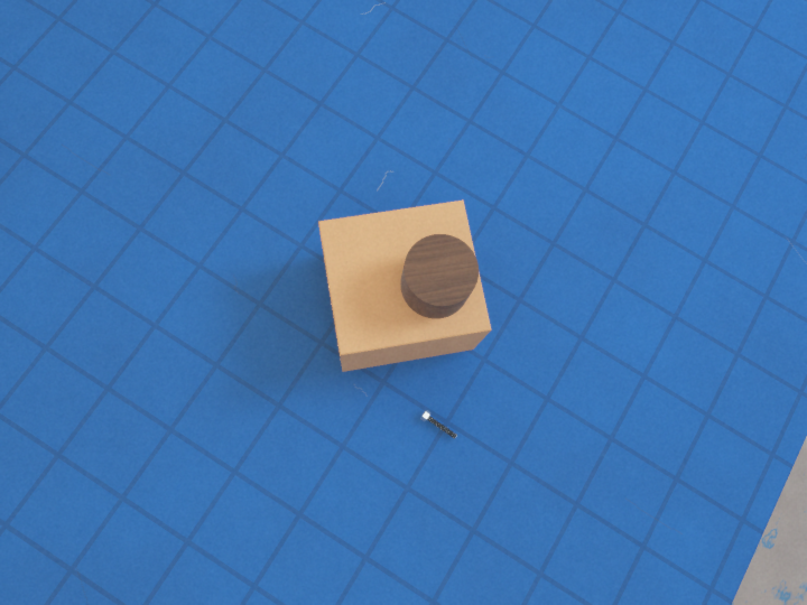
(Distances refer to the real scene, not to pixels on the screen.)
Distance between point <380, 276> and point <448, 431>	3 in
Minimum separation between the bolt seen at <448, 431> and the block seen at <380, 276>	1 in
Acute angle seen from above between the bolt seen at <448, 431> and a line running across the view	34 degrees
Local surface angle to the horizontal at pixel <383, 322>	0 degrees
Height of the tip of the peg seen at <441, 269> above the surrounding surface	1 in
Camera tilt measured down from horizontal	75 degrees
